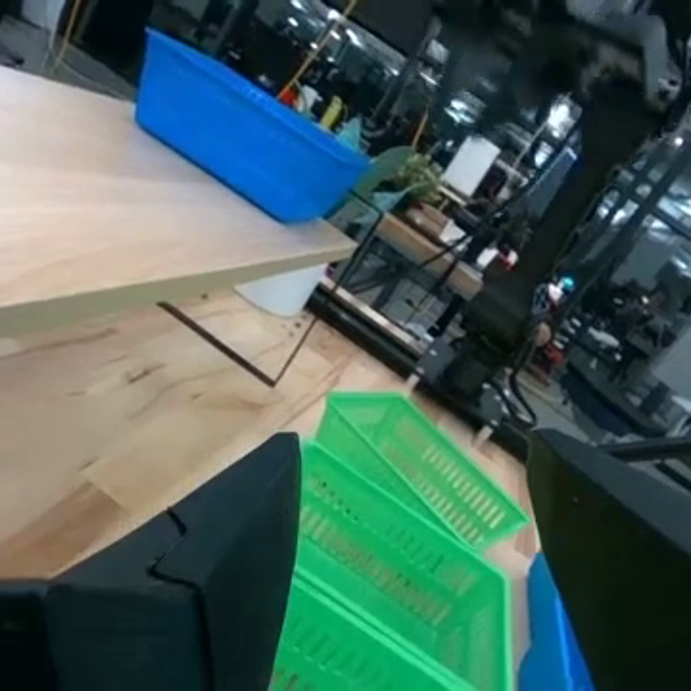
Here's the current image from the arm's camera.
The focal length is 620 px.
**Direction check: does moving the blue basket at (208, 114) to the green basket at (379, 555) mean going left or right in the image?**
right

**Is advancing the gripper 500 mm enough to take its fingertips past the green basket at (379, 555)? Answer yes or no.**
yes

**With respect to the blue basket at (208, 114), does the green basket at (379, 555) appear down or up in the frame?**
down

